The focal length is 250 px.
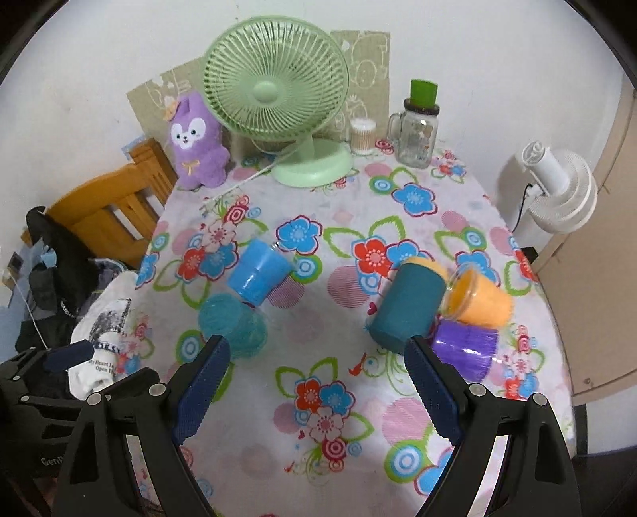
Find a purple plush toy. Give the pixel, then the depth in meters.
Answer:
(197, 145), 0.426 meters

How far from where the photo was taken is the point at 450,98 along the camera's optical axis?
1.488 feet

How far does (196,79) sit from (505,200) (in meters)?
1.058

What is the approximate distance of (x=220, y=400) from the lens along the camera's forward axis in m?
0.254

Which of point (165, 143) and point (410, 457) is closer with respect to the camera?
point (410, 457)

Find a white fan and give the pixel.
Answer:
(558,191)

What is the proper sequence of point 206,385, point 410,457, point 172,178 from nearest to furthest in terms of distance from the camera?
point 206,385 → point 410,457 → point 172,178

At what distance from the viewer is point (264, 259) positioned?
294 mm

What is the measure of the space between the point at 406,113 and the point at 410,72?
0.483ft

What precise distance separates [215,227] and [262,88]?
0.863 feet

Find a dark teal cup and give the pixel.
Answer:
[406, 308]

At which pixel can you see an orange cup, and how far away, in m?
(476, 296), 0.230 m

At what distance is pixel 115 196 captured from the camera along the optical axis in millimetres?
519

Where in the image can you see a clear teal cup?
(235, 324)

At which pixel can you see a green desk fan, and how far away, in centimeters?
[279,95], 27.4 centimeters

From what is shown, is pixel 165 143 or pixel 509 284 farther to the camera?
pixel 165 143

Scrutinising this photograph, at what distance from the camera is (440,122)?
0.511 meters

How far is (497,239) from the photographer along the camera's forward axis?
350mm

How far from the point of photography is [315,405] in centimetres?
24.5

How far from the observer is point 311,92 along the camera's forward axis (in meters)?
0.275

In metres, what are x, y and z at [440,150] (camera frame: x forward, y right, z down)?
(0.516, 0.301, -0.273)

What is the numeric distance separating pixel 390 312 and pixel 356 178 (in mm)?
301

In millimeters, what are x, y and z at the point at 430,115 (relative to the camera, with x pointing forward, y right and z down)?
(367, 206, -268)
